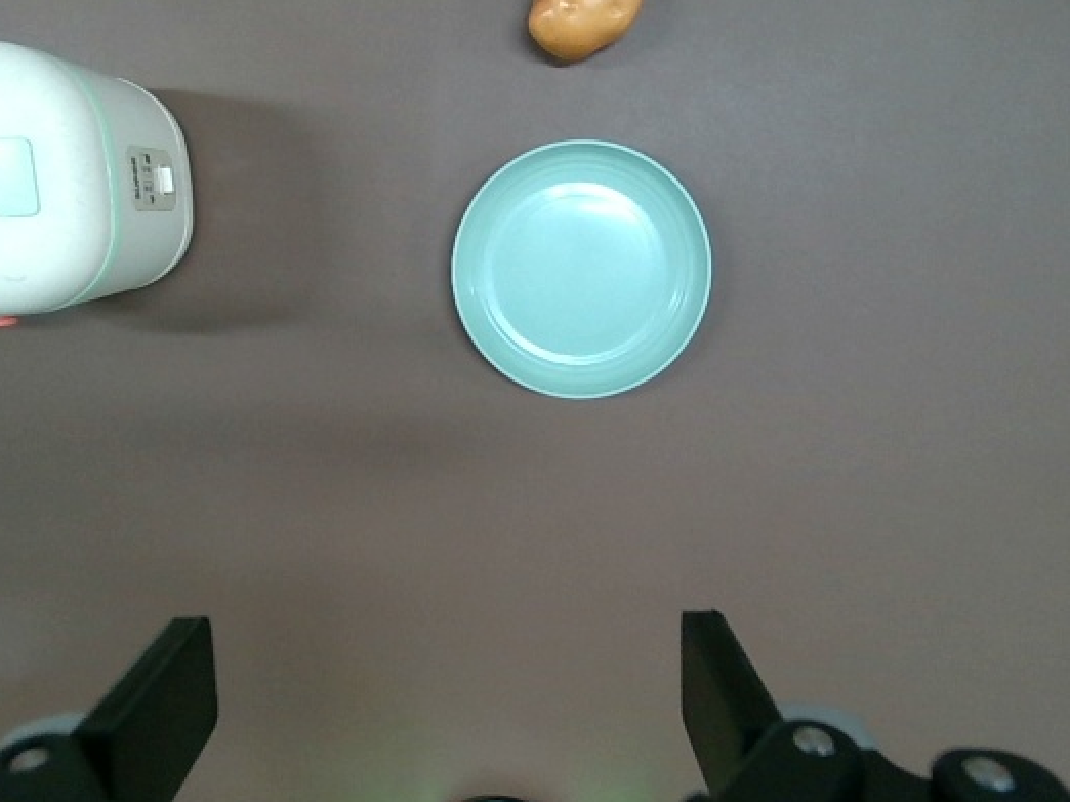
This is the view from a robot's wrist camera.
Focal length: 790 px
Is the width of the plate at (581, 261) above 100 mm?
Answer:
Yes.
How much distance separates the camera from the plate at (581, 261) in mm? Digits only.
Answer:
617
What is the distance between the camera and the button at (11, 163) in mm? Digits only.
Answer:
448
